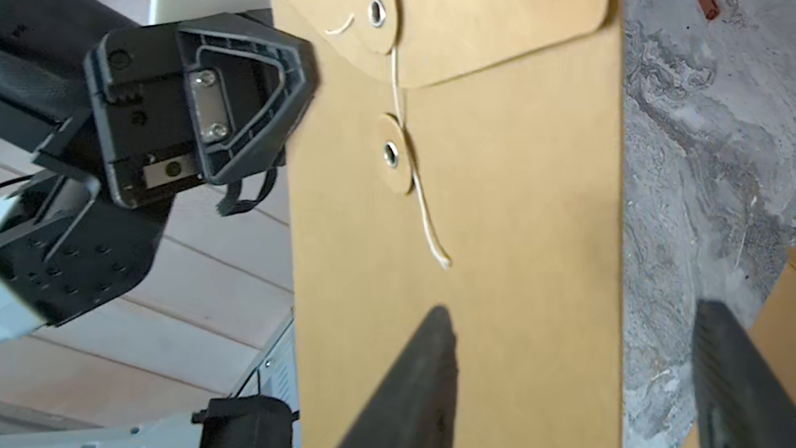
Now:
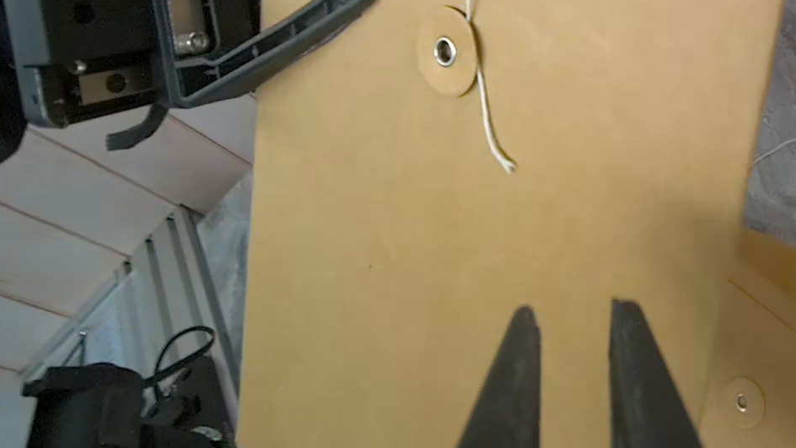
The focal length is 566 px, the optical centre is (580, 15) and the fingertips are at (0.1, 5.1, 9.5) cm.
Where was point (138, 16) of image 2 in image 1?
[180, 115]
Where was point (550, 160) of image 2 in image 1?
[472, 258]
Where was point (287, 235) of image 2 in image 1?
[319, 308]
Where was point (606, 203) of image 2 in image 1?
[515, 301]
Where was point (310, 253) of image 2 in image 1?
[335, 325]
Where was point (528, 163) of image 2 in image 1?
[458, 259]
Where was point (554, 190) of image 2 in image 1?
[478, 285]
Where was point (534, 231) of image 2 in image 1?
[471, 322]
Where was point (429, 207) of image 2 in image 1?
[402, 293]
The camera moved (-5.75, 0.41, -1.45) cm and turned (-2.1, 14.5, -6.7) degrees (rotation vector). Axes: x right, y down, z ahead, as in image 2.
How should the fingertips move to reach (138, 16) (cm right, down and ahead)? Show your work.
Same point in image 1: (180, 115)
Lens distortion: small
With the camera's turn undone = (180, 115) rotated by (2.1, -14.5, 6.7) degrees = (-97, 48)
Shift in x = -97 - 138 = -235 px
Pixels from centre = -97 - 580 = -677 px
Depth = (focal length * move right - pixels from centre * move ahead) / shift = (566 * (-5.75) - (-677) * (-1.45)) / (-235) = (-3254.5 - 981.65) / (-235) = -4236.15 / (-235) = 18.0 cm
Right of the camera = (x - centre x) * depth / focal length = (138 - 580) * 18.0 / 566 = -14.1 cm
Down from the camera = (y - centre y) * depth / focal length = (16 - 15) * 18.0 / 566 = 0.0 cm
From the fingertips = (right, down, depth) - fingertips = (-14.1, 0.0, 18.0) - (0.1, 5.1, 9.5) = (-14.2, -5.1, 8.5) cm
Would the fingertips close on that exact spot? no
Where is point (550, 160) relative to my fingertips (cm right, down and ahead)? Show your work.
Same point in image 1: (472, 258)
Lens distortion: small
With the camera's turn undone = (472, 258) rotated by (2.1, -14.5, 6.7) degrees = (286, 231)
Shift in x = 286 - 550 = -264 px
Pixels from centre = 286 - 580 = -294 px
Depth = (focal length * move right - pixels from centre * move ahead) / shift = (566 * (-5.75) - (-294) * (-1.45)) / (-264) = (-3254.5 - 426.3) / (-264) = -3680.8 / (-264) = 13.9 cm
Right of the camera: about -0.7 cm
Down from the camera: about 3.3 cm
From the fingertips = (right, down, depth) - fingertips = (-0.7, 3.3, 13.9) - (0.1, 5.1, 9.5) = (-0.8, -1.8, 4.4) cm
Would the fingertips close on that exact spot? no
